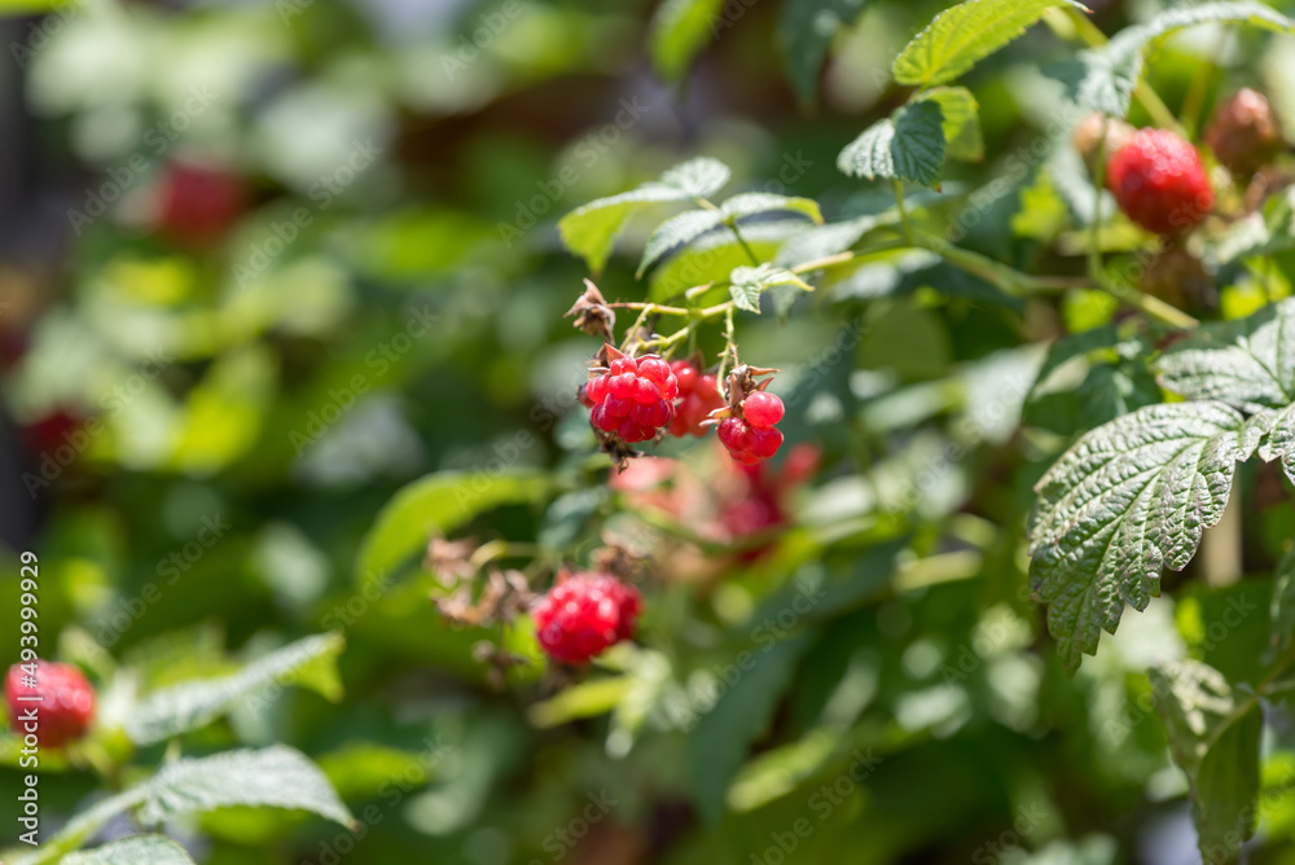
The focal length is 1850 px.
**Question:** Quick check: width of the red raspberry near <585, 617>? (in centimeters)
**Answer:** 1.8 centimetres.

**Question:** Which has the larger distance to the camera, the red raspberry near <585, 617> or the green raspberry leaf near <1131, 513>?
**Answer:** The red raspberry.

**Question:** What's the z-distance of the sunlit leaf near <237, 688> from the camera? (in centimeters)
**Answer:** 31.4 centimetres.

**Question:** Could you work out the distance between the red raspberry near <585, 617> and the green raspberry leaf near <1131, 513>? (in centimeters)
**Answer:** 8.9 centimetres.

